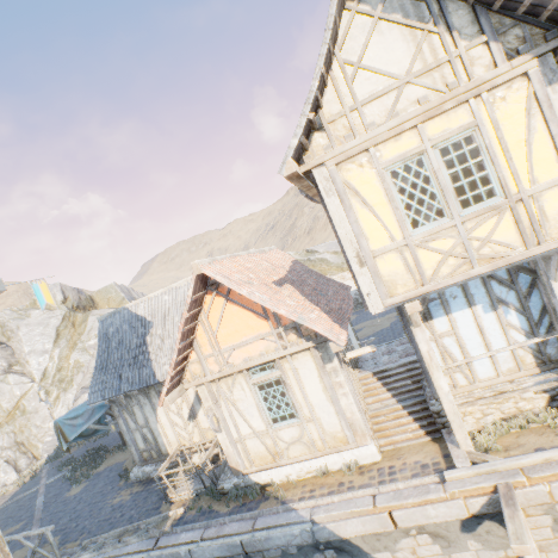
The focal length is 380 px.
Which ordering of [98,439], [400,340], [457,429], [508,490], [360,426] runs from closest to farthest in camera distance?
[508,490] → [457,429] → [360,426] → [400,340] → [98,439]

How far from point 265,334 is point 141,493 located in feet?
26.8

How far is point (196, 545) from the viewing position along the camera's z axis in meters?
8.95

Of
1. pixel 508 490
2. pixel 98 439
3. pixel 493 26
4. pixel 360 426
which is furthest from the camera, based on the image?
pixel 98 439

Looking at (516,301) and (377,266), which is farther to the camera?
(516,301)

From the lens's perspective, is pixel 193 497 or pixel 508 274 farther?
pixel 193 497

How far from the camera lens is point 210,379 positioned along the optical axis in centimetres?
1031

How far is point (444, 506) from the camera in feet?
25.1

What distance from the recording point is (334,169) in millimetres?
7362

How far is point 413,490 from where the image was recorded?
8.09m

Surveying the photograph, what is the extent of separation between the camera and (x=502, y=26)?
260 inches

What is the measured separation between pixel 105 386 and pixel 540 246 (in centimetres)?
1389

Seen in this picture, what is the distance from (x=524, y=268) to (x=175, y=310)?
36.5 ft

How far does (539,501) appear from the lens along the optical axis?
729 centimetres

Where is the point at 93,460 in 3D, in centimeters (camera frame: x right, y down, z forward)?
(-922, 903, 1795)

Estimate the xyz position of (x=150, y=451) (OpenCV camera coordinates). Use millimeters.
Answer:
(-4945, 6618, 14066)

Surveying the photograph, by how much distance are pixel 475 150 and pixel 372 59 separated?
241 centimetres

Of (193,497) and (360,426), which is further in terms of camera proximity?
(193,497)

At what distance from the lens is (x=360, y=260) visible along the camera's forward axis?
7.52 m

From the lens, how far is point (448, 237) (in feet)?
23.5

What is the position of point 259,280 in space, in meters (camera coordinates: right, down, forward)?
(-0.58, 0.07, 10.39)

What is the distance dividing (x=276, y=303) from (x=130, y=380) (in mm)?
7681

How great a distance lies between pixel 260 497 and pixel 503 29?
11246 millimetres
